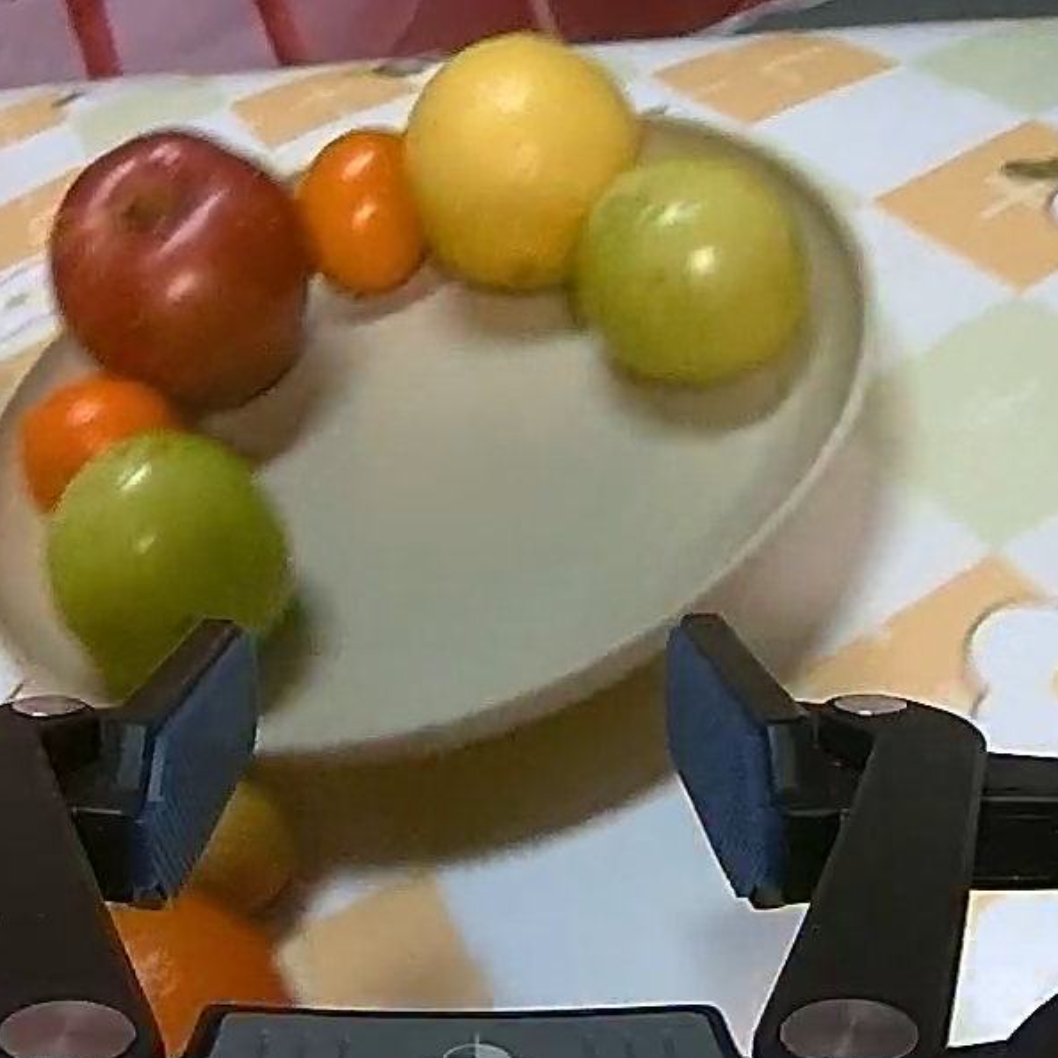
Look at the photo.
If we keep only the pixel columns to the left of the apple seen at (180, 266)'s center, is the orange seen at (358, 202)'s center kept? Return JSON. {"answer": "no"}
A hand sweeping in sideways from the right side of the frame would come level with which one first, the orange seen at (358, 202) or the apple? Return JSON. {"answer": "the orange"}
